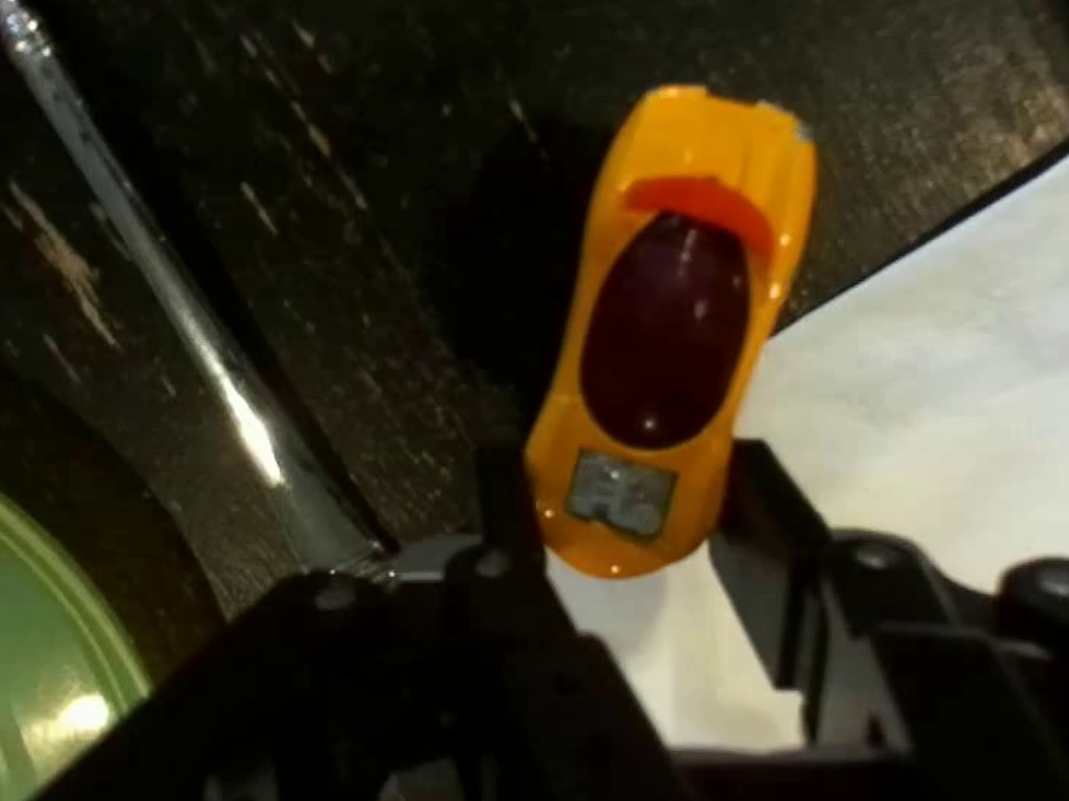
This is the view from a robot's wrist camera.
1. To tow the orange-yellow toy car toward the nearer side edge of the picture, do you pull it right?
yes
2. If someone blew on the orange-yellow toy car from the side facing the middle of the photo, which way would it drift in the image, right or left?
right
